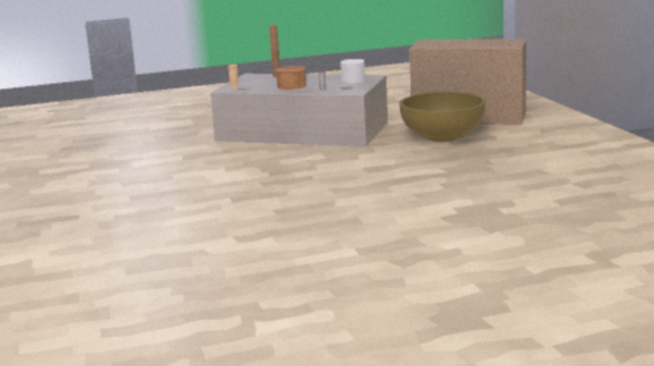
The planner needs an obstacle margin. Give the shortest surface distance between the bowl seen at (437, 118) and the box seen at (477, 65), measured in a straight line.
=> 0.5 inches
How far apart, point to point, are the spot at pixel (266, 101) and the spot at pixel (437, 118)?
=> 7.3 inches
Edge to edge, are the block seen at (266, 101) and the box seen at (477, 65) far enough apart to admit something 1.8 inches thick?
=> No
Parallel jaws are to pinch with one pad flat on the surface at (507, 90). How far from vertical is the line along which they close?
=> 90 deg
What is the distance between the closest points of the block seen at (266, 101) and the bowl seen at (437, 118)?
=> 1.1 inches
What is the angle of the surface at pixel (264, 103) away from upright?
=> 0 deg
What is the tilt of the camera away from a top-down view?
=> 71 deg
